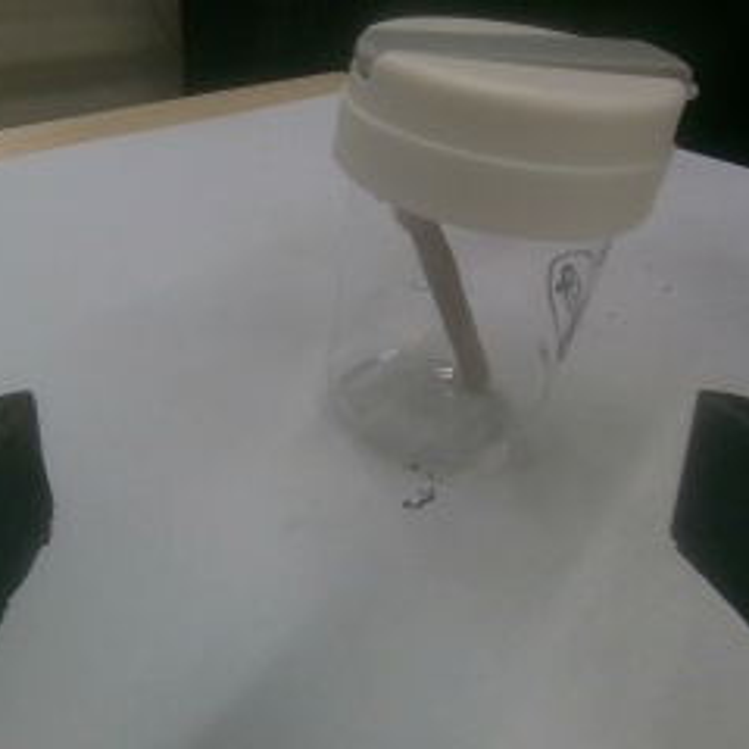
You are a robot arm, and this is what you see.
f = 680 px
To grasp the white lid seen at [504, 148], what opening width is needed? 0.036 m
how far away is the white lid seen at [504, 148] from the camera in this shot That's 0.141 m.
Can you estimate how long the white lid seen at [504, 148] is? About 0.076 m, I think.
